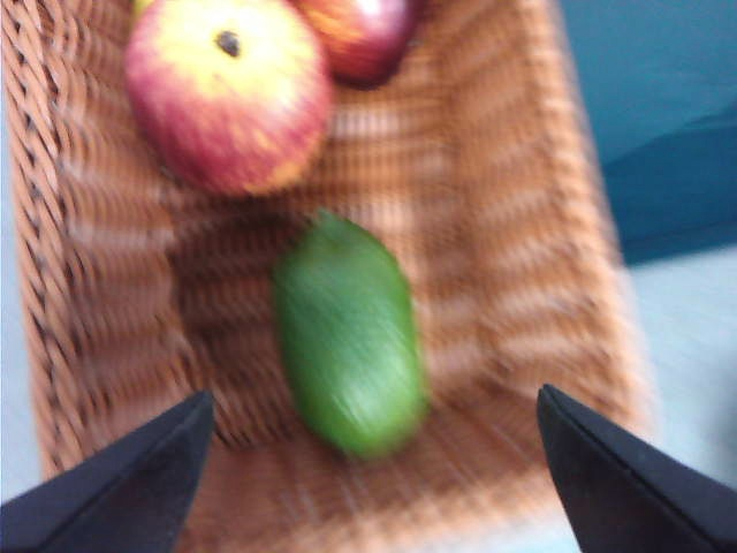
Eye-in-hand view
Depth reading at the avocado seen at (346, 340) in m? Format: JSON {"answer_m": 0.171}
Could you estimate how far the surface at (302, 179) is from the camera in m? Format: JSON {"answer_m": 0.237}
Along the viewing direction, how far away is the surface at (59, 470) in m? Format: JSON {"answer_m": 0.152}
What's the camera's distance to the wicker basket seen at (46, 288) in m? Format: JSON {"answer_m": 0.159}
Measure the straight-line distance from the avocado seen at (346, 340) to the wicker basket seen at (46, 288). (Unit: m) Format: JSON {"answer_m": 0.092}
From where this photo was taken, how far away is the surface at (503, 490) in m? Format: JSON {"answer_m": 0.175}
